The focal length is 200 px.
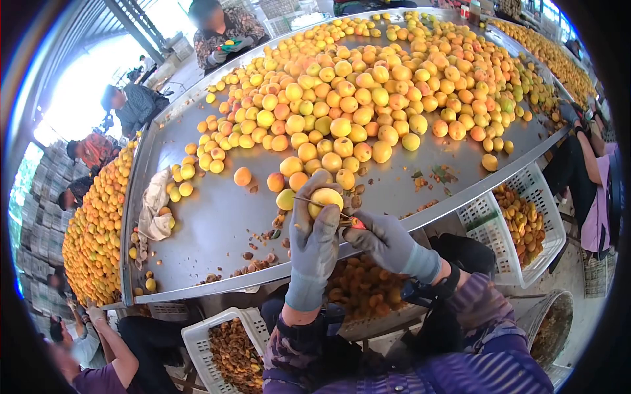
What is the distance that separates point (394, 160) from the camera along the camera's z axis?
0.428 m

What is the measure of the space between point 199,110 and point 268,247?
0.772 metres

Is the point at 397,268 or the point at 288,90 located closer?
the point at 397,268

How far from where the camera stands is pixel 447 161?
15.14 inches

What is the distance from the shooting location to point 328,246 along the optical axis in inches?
8.87

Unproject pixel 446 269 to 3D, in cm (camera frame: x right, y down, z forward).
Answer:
(18.6, 9.8, 22.7)

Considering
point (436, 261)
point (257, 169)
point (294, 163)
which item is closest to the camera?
point (436, 261)

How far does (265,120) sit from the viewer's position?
1.679ft

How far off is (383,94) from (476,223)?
0.578 meters

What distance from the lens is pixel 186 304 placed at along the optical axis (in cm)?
83.8

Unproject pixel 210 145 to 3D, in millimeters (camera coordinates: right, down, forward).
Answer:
(-338, -175, 575)

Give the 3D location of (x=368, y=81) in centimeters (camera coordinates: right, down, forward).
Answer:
(12.9, -28.2, 40.9)

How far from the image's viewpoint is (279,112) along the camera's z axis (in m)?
0.505

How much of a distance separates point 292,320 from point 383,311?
0.372 metres

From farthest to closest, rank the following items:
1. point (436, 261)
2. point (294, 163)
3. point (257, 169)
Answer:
point (257, 169) > point (294, 163) > point (436, 261)

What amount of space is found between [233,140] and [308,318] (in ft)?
1.656

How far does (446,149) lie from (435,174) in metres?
0.081

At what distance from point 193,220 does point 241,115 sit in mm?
352

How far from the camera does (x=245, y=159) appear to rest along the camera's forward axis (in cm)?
57.3

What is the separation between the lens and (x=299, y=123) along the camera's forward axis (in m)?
0.454

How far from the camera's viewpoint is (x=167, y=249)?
0.525 meters

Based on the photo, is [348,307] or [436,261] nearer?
[436,261]

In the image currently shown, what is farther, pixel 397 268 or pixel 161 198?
pixel 161 198
